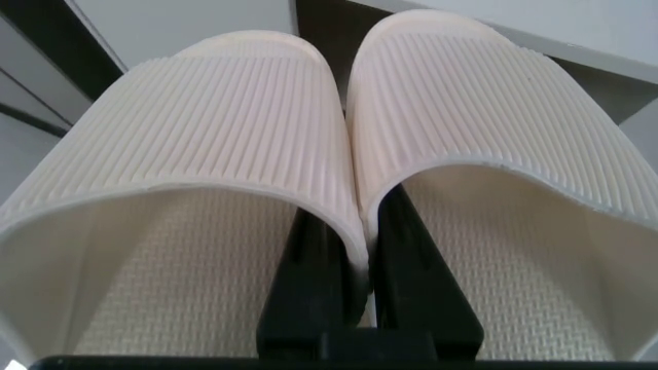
### Give me the depth of the spot at 623,45. I need it in cm.
Approx. 33.1cm.

### is the spot at 656,100 further away than 70cm from cam
Yes or no?
No.

